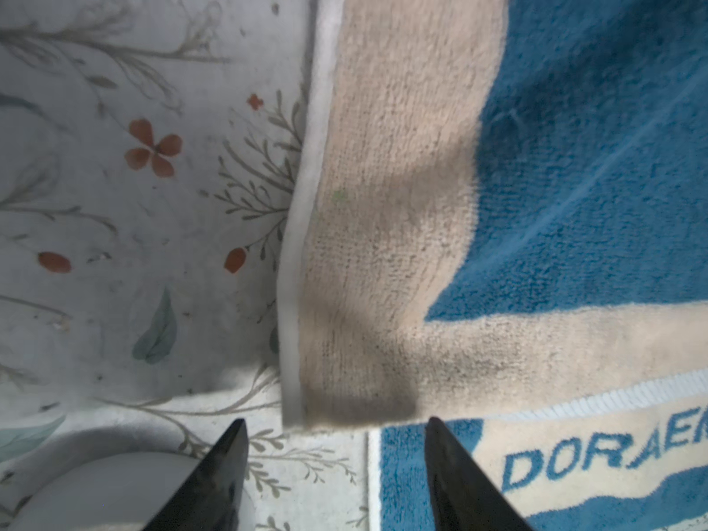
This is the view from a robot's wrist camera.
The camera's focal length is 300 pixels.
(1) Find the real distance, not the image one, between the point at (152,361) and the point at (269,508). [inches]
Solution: 3.3 inches.
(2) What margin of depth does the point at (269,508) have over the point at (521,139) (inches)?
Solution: 1.7 inches.
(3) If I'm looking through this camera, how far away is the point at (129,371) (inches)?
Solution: 3.7 inches.
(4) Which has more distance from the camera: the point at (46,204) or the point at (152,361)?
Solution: The point at (152,361).
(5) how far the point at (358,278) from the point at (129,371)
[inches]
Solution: 3.2 inches.
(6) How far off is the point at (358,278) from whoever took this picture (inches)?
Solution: 3.9 inches.
